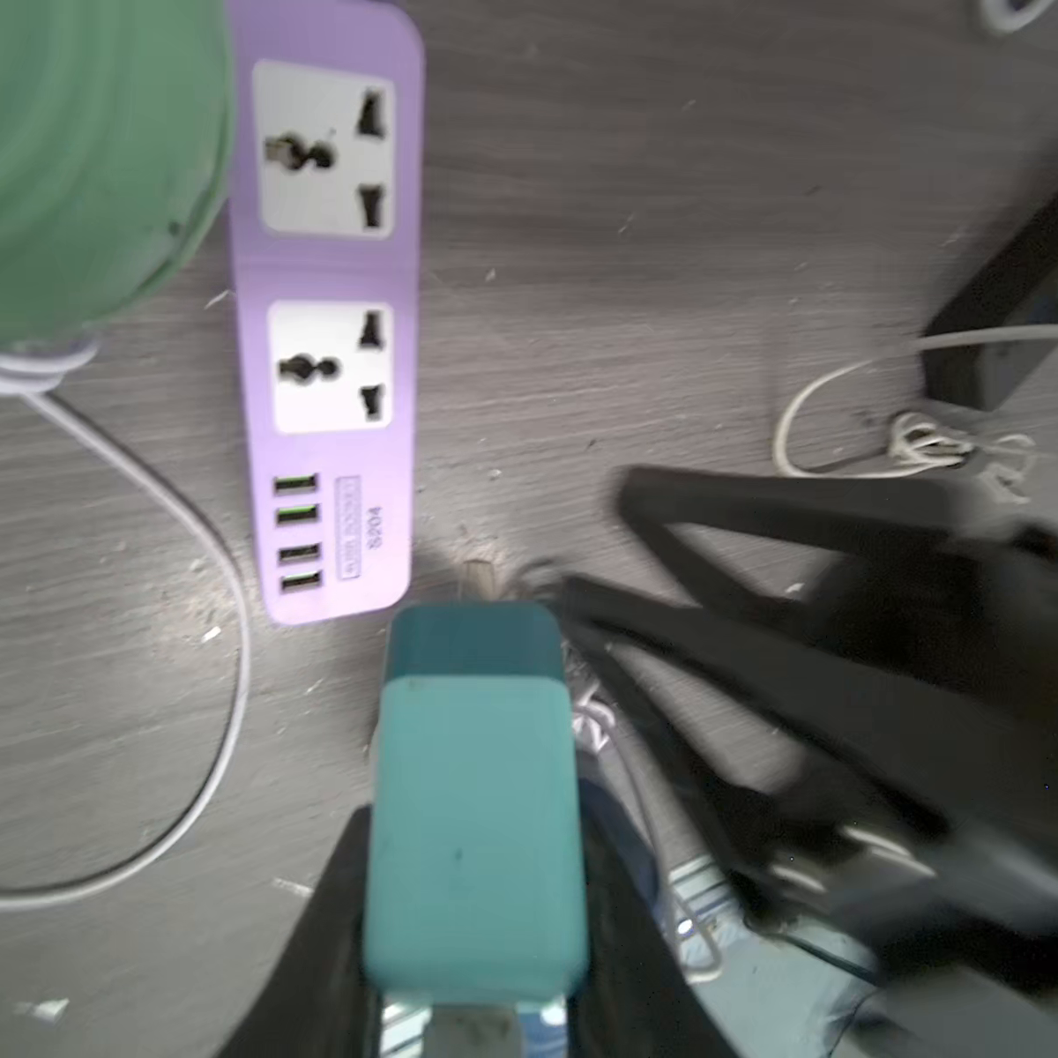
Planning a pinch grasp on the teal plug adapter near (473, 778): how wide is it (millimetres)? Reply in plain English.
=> For the teal plug adapter near (473, 778), the width is 24mm.
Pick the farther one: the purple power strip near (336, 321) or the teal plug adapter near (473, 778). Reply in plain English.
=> Between the purple power strip near (336, 321) and the teal plug adapter near (473, 778), the greater distance from the camera belongs to the purple power strip.
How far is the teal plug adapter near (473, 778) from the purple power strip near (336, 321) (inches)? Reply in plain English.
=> A straight line from the teal plug adapter near (473, 778) to the purple power strip near (336, 321) would be 4.8in long.
